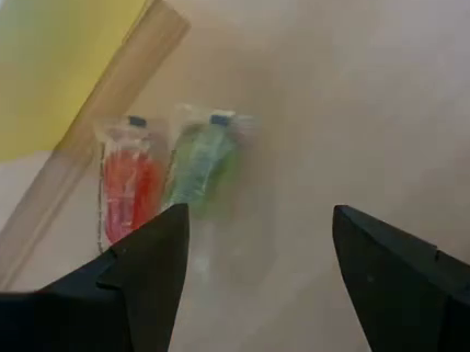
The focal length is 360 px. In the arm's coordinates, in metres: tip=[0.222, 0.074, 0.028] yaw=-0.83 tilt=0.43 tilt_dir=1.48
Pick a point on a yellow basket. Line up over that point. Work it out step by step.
Yellow basket: at (64, 79)
Spot straight below the gripper: (283, 201)
Error right in the image ≈ -0.089 m
Error up in the image ≈ 0.051 m
Image right, in the arm's axes = (cos(yaw), sin(yaw)) = (cos(-0.83), sin(-0.83)) = (0.675, -0.738)
Image up, in the arm's axes = (-sin(yaw), cos(yaw)) = (0.738, 0.675)
Move = error right · image right + error up · image up = -0.089 · (0.675, -0.738) + 0.051 · (0.738, 0.675) = (-0.022, 0.100) m
Target = tip + move = (0.222, 0.074) + (-0.022, 0.100) = (0.200, 0.174) m
Length of the move = √((-0.022)² + 0.100²) = 0.102 m
Lined up already (within 0.02 m)? 0.102 ≥ 0.02, so no
